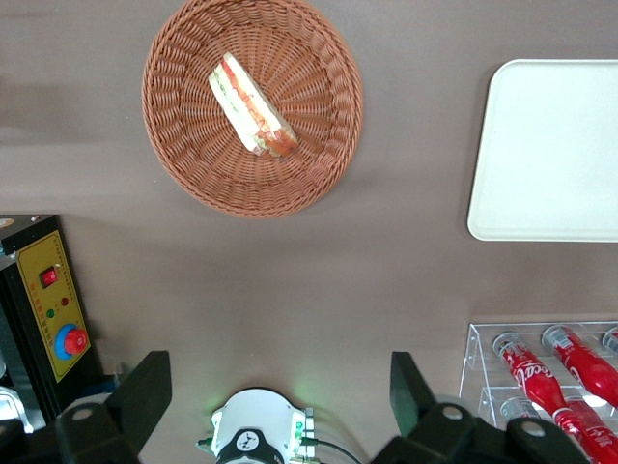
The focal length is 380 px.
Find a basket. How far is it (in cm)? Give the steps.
Location: (284, 43)
Endpoints: (143, 108), (361, 108)
Span in the image = 361 - 143 = 218 px
Actual span ≈ 28.9 cm
Distance = focal length · actual span / span in the image = 380 · 28.9 / 218 = 50.4 cm
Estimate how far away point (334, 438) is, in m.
0.781
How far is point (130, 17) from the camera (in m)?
0.503
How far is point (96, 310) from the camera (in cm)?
67.5
